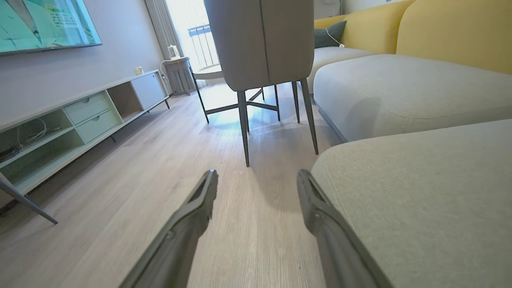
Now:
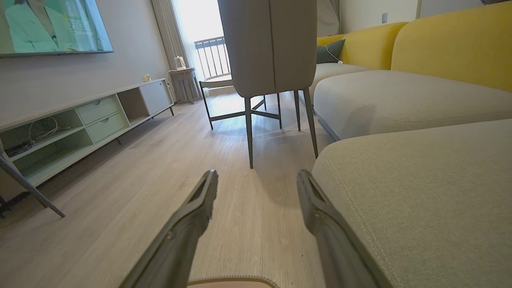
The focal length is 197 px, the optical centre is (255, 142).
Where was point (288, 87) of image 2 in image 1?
[283, 78]
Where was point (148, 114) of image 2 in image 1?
[142, 109]
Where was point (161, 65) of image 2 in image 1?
[154, 55]
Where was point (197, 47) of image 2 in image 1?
[190, 34]
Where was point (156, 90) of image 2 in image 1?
[149, 83]
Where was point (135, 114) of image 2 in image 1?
[128, 110]
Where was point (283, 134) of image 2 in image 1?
[281, 127]
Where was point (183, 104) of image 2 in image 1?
[179, 95]
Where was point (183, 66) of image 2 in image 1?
[177, 55]
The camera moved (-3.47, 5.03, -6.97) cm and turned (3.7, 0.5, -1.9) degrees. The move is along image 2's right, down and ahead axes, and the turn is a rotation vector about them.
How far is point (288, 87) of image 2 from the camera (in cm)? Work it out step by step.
In image 1: (283, 78)
Lens distortion: small
Corrected for the turn = (283, 78) rotated by (-3.7, -0.5, 1.9) degrees = (283, 93)
Shift in y = 93 - 87 = 6 px, too small to triangulate
Estimated depth: about 96.8 cm
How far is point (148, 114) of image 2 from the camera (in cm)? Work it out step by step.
In image 1: (142, 109)
Lens distortion: small
Corrected for the turn = (142, 109) rotated by (-3.7, -0.5, 1.9) degrees = (142, 118)
Shift in x = 142 - 148 = -6 px, too small to triangulate
Estimated depth: about 213.3 cm
